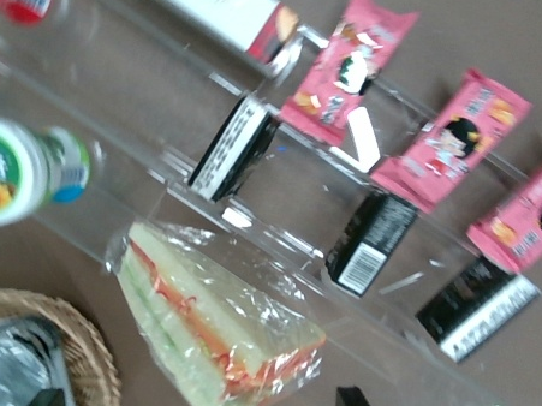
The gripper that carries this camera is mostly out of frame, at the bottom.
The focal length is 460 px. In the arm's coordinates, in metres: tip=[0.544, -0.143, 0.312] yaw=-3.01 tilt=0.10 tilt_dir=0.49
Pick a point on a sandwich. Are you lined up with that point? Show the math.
Sandwich: pixel (219, 329)
Where the gripper would land: (257, 235)
Offset right in the image ≈ -0.008 m
Offset up in the image ≈ -0.013 m
Image right, in the arm's axes = (cos(yaw), sin(yaw)) = (cos(-3.01), sin(-3.01)) = (-0.991, -0.131)
Image up, in the arm's axes = (-sin(yaw), cos(yaw)) = (0.131, -0.991)
Move = offset right * image right + offset up * image up = -0.008 * (-0.991, -0.131) + (-0.013) * (0.131, -0.991) = (0.006, 0.014) m
Goal = tip + move = (0.544, -0.143) + (0.006, 0.014) = (0.550, -0.129) m
Length of the move = sqrt(0.006^2 + 0.014^2) = 0.015 m
Lined up (within 0.02 m)? 0.015 < 0.02, so yes
